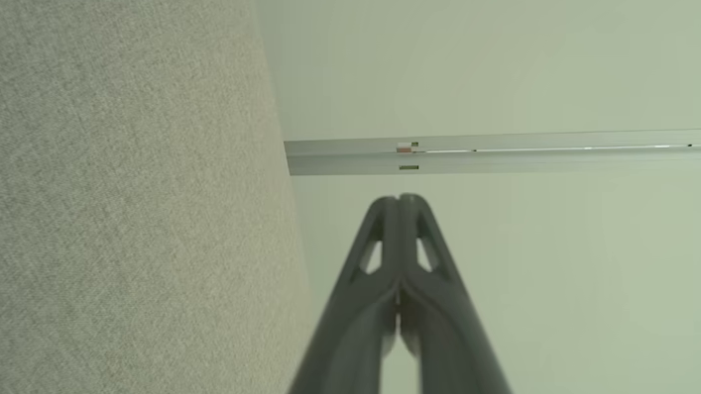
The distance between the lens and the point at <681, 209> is 83.9 cm.
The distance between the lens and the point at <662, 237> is 87.5 cm.
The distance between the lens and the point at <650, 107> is 73.2 cm.
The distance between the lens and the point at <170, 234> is 27.0 cm.
